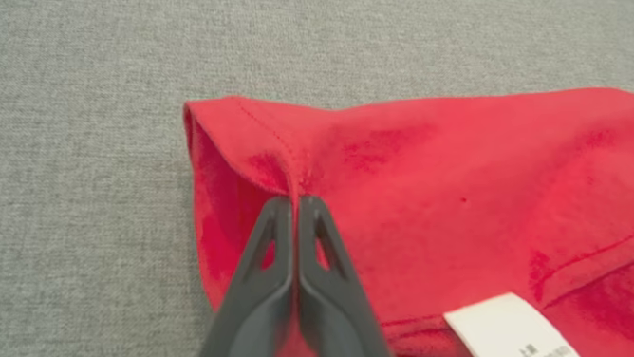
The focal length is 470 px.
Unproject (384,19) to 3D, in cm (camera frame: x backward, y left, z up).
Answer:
(-24.1, -3.4, 8.1)

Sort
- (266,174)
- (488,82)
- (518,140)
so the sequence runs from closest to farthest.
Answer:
(266,174) → (518,140) → (488,82)

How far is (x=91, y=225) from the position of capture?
0.138 m

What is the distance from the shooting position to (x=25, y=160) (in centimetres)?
14.5

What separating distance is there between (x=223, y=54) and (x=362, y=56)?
0.064 metres

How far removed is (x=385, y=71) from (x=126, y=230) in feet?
0.437

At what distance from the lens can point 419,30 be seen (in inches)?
9.50

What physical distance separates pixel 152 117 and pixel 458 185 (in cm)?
10.9

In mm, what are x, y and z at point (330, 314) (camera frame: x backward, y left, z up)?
(-74, -2, -22)

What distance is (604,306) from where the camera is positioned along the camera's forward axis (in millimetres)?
147

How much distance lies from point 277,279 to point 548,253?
108mm

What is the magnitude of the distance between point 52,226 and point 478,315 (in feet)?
0.411

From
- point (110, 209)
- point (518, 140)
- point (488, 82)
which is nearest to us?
point (110, 209)

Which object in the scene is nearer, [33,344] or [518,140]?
[33,344]

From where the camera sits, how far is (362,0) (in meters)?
0.249

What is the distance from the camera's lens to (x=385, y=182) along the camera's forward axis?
0.138m

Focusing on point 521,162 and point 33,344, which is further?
point 521,162

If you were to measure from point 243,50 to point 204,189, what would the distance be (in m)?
0.093

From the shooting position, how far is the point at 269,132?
12.1cm

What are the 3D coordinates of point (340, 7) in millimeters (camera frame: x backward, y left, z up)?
(-239, -12, 87)

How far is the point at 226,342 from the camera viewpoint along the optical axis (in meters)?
0.067

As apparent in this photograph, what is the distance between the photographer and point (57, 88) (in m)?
0.166

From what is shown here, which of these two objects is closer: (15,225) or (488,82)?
(15,225)
